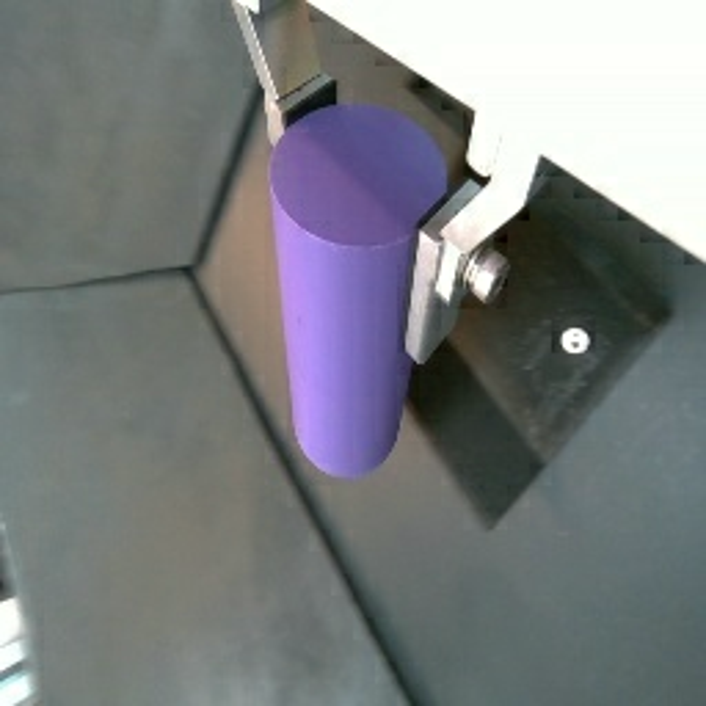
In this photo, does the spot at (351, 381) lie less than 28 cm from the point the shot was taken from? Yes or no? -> yes
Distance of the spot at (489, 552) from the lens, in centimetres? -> roughly 24.7 cm
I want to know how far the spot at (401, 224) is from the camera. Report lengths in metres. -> roughly 0.110 m
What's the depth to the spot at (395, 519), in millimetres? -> roughly 285 mm
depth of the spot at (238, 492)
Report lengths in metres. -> roughly 0.331 m
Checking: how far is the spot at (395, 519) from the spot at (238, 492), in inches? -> roughly 4.9 in
